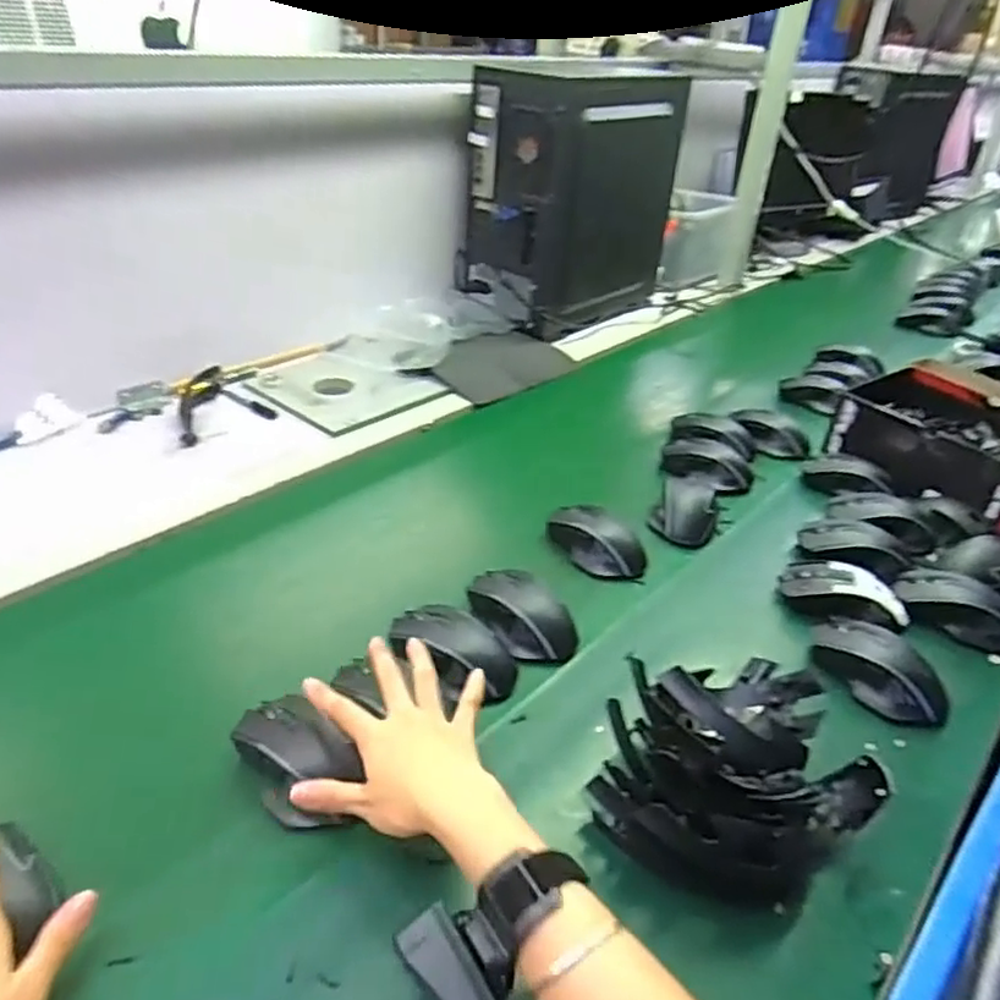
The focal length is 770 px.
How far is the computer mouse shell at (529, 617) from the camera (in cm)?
69.8
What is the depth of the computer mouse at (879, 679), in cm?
66.3
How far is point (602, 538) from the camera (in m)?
0.790
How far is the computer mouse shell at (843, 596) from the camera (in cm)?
73.3
